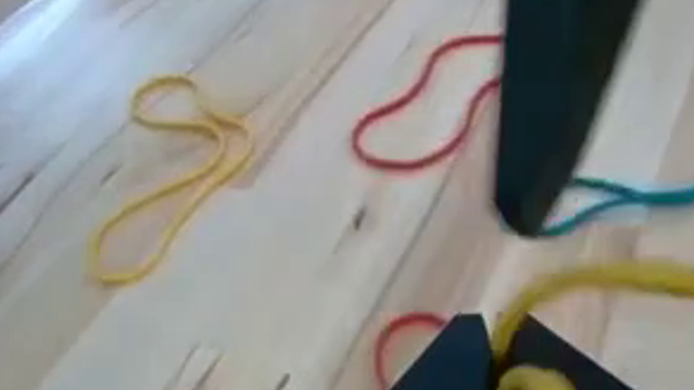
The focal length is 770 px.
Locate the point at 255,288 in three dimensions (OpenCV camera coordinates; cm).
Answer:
(-3.2, 3.4, 28.5)

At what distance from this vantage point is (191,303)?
0.938 ft

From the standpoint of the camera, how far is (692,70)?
0.325 m

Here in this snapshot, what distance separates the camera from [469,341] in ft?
0.307

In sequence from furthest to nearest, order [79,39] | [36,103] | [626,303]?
[79,39] → [36,103] → [626,303]

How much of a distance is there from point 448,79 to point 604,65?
26.0 cm

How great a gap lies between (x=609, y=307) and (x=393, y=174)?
0.105 meters

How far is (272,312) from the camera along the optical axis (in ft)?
0.905

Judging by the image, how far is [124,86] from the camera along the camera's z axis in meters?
0.392

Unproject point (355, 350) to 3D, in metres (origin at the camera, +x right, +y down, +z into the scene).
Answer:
(0.003, 0.052, 0.258)

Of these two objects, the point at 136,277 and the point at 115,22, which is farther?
the point at 115,22

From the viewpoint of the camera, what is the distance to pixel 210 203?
0.321 m

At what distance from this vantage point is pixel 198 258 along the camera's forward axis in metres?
0.302

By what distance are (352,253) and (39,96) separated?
0.660 feet

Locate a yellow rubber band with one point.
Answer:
(685, 284)

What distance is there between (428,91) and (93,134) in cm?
15.5

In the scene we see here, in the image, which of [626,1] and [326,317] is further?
[326,317]

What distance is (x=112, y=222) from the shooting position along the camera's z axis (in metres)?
0.324
